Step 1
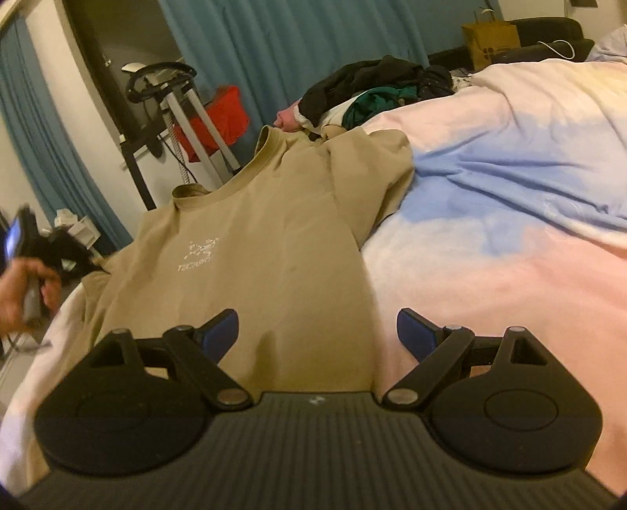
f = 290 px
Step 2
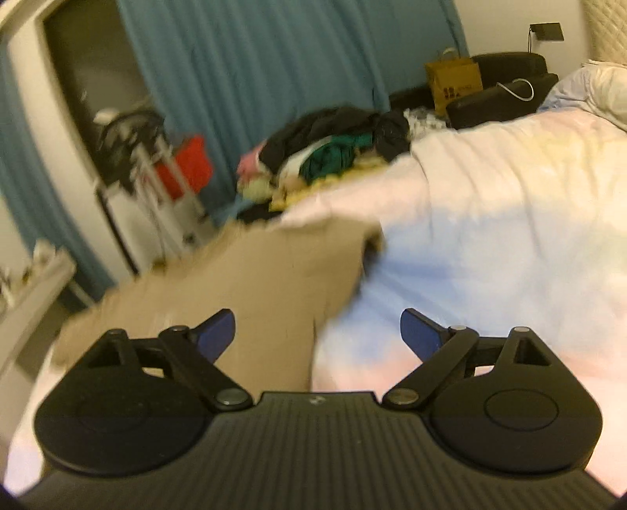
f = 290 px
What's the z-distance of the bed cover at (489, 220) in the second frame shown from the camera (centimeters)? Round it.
Around 30 centimetres.
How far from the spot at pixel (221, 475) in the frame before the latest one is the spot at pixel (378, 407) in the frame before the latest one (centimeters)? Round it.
4 centimetres or so.
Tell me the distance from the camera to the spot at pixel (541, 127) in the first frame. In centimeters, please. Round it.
That's 24 centimetres.
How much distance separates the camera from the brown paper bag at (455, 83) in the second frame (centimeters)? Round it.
Approximately 115 centimetres.
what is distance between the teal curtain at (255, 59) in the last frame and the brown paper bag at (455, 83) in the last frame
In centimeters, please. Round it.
I get 99 centimetres.
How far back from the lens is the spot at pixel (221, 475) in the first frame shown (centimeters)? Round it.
The camera is 4 centimetres from the spot at pixel (221, 475) in the first frame shown.
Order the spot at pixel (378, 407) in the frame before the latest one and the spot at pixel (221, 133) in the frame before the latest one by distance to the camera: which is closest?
The spot at pixel (378, 407) in the frame before the latest one, I think.
